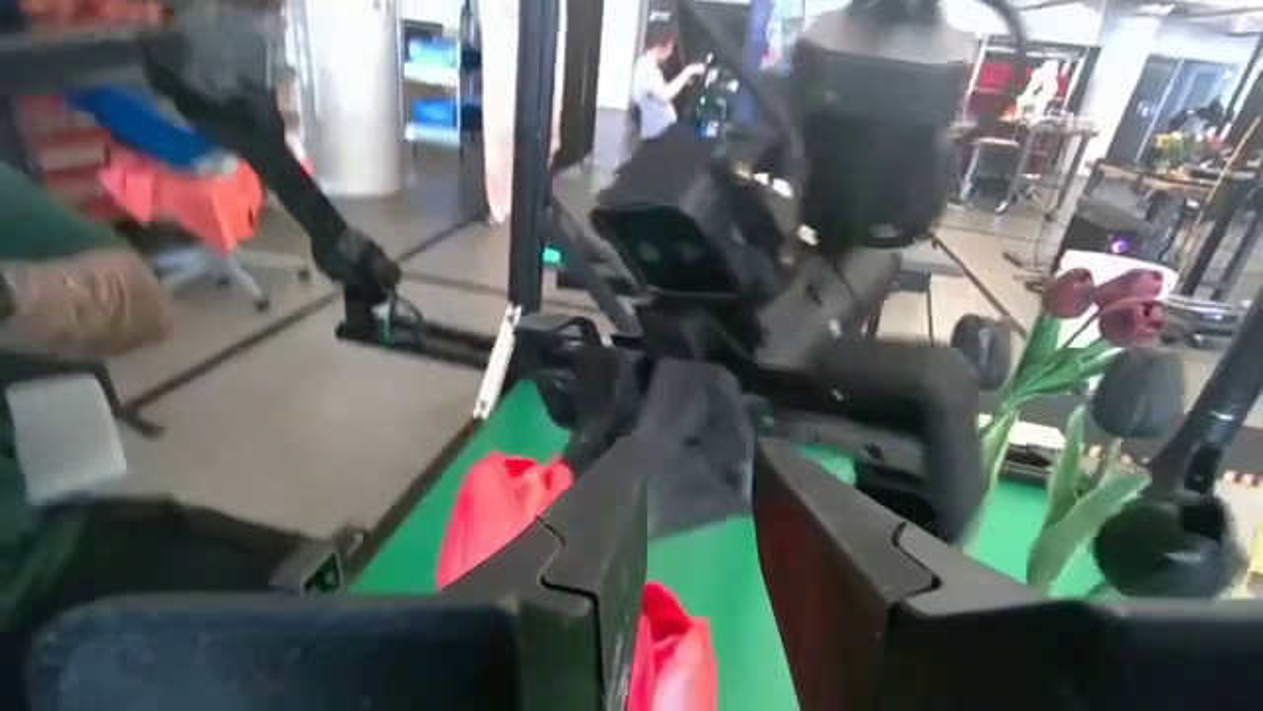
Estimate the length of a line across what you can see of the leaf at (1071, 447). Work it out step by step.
Real size: about 6.5 cm
Endpoints: (1057, 523), (1080, 404)
Size in pixels = sqrt((1080 - 1057)^2 + (523 - 404)^2) = 121 px
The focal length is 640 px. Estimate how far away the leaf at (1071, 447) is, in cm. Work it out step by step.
Distance from the camera = focal length * real size / size in pixels = 640 * 6.5 / 121 = 34.4 cm
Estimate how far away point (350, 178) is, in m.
4.378
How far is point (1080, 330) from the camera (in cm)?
49.6
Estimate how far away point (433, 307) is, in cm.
311.5
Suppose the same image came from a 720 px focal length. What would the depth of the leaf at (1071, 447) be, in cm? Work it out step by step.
Distance from the camera = focal length * real size / size in pixels = 720 * 6.5 / 121 = 38.7 cm
